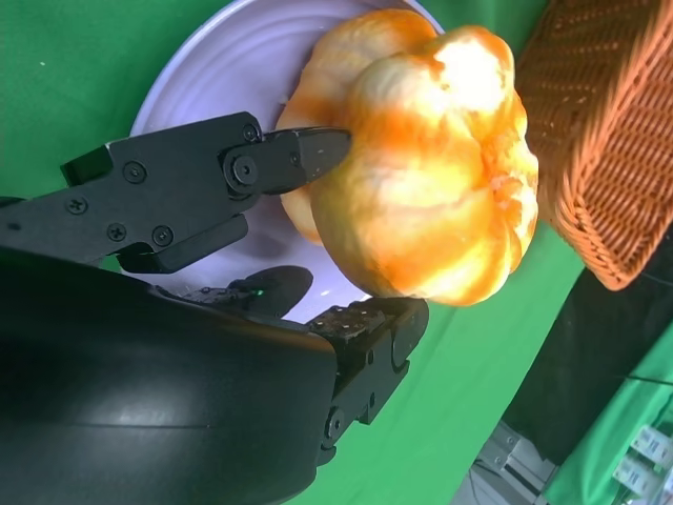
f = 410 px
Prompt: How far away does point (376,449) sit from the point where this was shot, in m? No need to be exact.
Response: 0.34

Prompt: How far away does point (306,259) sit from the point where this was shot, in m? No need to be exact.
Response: 0.26

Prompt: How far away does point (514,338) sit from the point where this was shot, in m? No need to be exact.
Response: 0.42

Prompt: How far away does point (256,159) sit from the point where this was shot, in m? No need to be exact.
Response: 0.12

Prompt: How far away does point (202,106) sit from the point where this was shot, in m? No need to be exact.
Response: 0.19

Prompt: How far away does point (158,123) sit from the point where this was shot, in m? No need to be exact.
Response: 0.15

